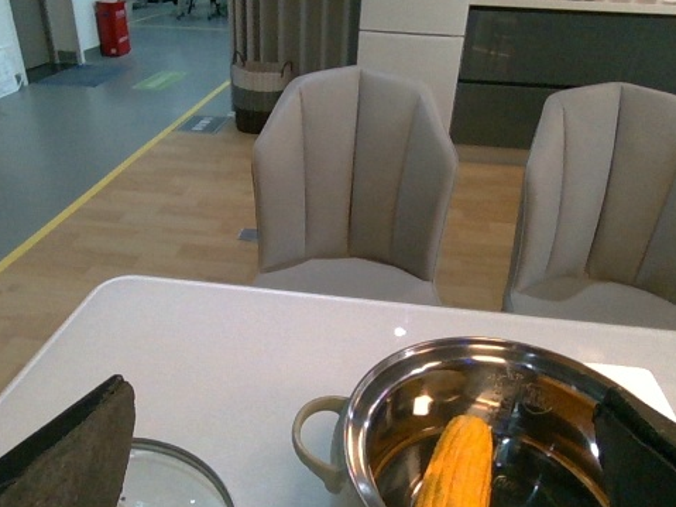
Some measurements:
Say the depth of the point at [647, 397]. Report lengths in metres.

Its depth is about 0.653 metres.

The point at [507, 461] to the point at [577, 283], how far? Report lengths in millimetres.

That's roughly 1090 millimetres.

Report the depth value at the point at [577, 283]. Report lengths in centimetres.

That's 144.3 centimetres.

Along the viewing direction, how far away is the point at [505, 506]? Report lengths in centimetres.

Roughly 44.5 centimetres from the viewpoint.

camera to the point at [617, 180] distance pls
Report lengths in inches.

Depth: 52.7 inches.

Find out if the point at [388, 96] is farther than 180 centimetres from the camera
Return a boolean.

False

